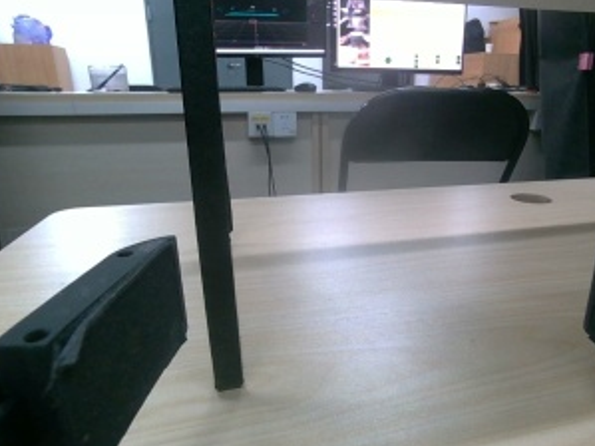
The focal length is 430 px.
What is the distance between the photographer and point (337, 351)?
22.9 centimetres

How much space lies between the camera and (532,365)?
207 mm

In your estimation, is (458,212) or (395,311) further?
(458,212)

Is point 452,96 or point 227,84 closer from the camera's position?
point 452,96

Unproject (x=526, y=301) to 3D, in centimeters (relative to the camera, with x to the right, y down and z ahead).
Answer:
(15.1, 5.2, 26.9)

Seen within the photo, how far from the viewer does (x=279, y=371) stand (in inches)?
8.49

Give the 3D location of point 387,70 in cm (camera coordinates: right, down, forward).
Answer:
(38.4, -64.9, 180.8)

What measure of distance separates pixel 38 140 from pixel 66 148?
7.8cm

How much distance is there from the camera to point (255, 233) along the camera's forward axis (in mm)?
413

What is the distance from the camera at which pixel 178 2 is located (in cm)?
15.4

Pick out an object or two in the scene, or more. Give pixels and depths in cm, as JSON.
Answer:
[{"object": "black leg", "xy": [209, 184], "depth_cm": 17.2}]

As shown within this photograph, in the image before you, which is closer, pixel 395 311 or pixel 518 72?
pixel 395 311

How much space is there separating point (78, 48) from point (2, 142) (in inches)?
124.68

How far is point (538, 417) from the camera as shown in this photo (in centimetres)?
17.4

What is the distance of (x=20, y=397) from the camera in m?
0.059

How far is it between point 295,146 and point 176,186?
17.18 inches

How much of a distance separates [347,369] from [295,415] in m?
0.039

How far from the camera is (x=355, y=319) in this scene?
25.9 cm
